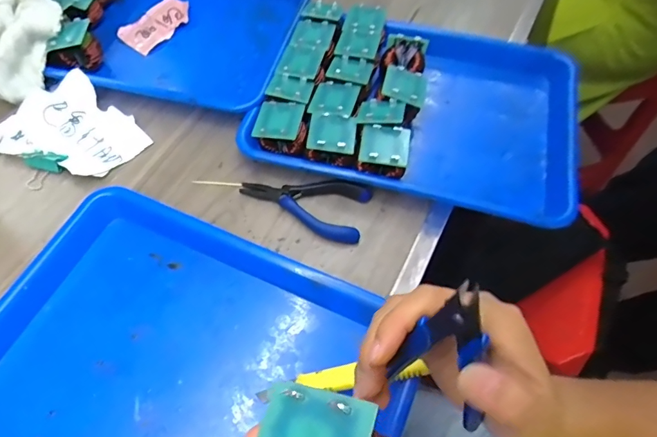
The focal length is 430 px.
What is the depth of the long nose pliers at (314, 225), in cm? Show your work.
Edges: (239, 187), (372, 195)
True span parallel to the image plane ≈ 13.0 cm
Span in pixels = √((372 - 239)² + (195 - 187)²) = 133 px
Distance from the camera = focal length · true span / span in pixels = 430 · 13.0 / 133 = 42.0 cm
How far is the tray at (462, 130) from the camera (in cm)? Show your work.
Edges: (242, 120), (579, 198)
True span parallel to the image plane ≈ 37.3 cm
Span in pixels = √((579 - 242)² + (198 - 120)²) = 346 px
Distance from the camera = focal length · true span / span in pixels = 430 · 37.3 / 346 = 46.4 cm
